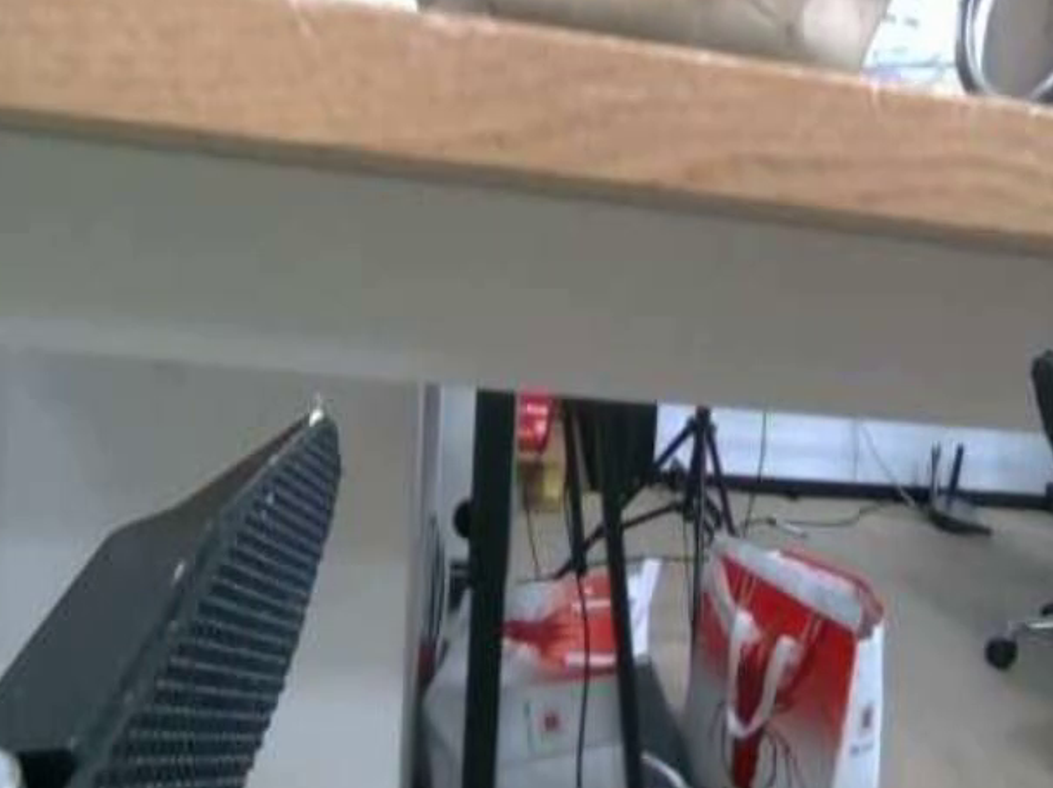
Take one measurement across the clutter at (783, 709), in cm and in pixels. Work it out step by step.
Real span ~ 31.2 cm
Edges: (687, 706), (884, 714)
Span in the image = sqrt((884 - 687)**2 + (714 - 706)**2) = 197 px
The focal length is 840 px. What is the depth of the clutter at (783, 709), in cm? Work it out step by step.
Depth = focal length * real span / span in the image = 840 * 31.2 / 197 = 133.0 cm
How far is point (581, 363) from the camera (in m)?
0.25
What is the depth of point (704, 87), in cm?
16.2
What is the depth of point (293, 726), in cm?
81.3
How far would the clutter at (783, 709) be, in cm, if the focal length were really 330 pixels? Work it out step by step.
Depth = focal length * real span / span in the image = 330 * 31.2 / 197 = 52.3 cm
